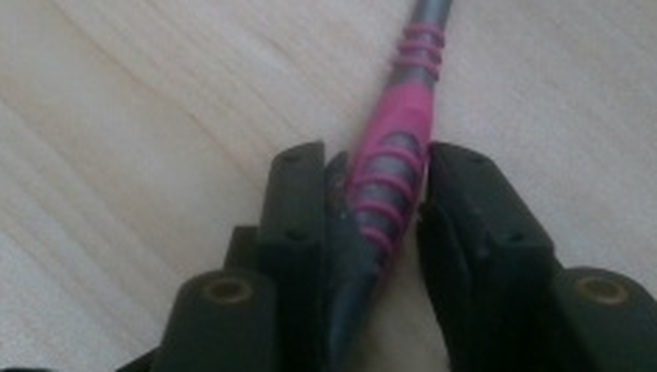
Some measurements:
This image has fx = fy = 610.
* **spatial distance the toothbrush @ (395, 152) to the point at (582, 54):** 52 mm
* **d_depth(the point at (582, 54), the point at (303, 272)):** 46 mm
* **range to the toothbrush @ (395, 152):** 93 mm
